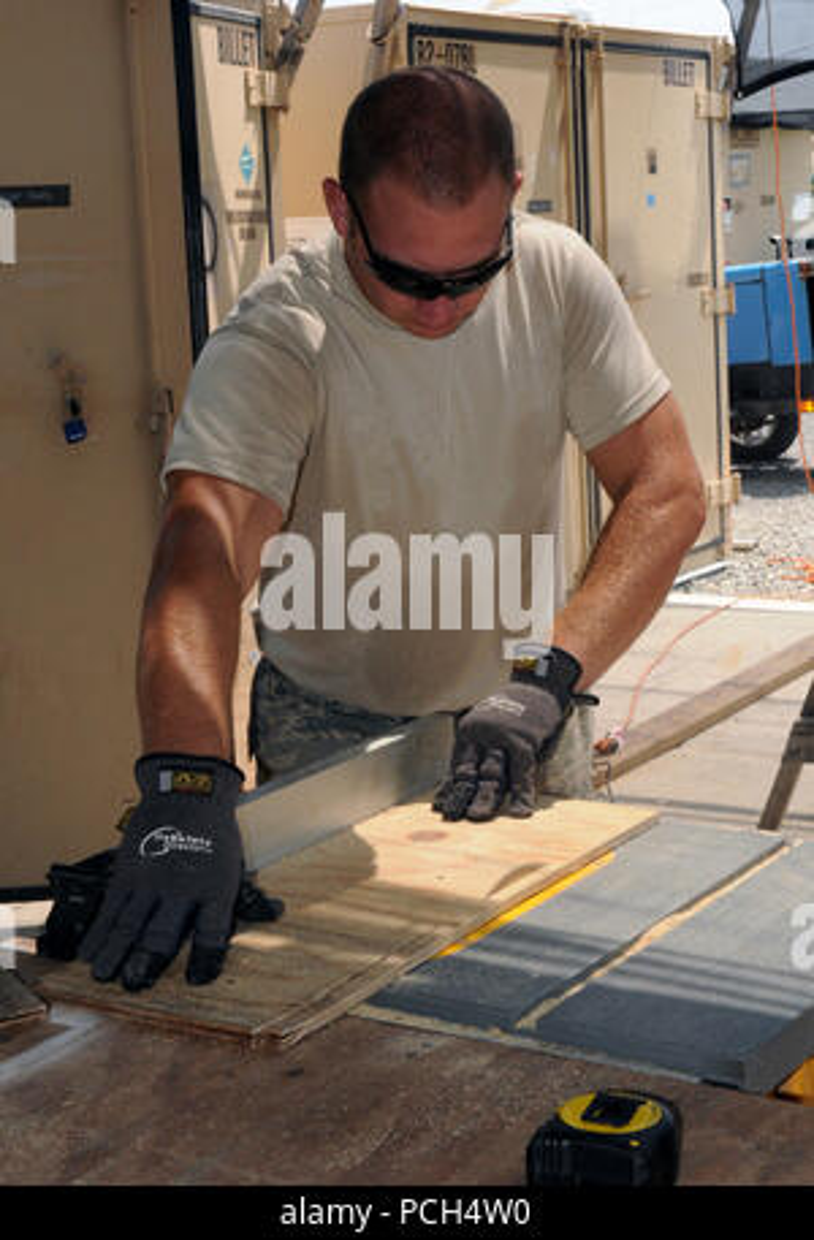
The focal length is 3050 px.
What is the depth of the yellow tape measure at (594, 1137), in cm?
205.3
